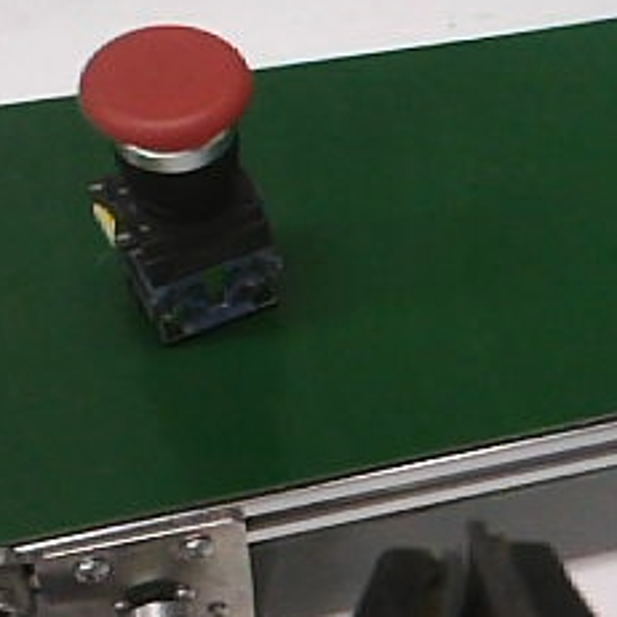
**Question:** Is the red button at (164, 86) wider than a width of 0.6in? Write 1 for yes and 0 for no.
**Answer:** 1

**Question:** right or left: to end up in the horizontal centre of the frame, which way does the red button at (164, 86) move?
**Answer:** right

